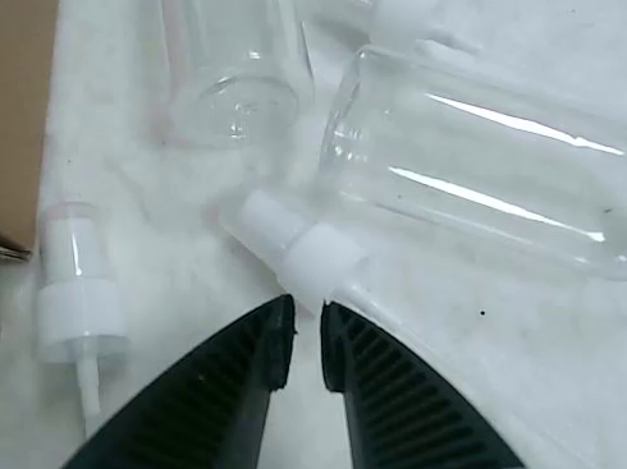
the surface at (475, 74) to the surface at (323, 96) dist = 5.4 centimetres
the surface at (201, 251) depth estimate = 18.1 centimetres
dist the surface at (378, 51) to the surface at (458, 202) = 6.4 centimetres
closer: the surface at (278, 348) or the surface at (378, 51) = the surface at (278, 348)
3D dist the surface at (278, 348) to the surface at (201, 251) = 6.2 centimetres
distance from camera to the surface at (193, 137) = 19.6 centimetres
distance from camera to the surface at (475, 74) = 20.2 centimetres
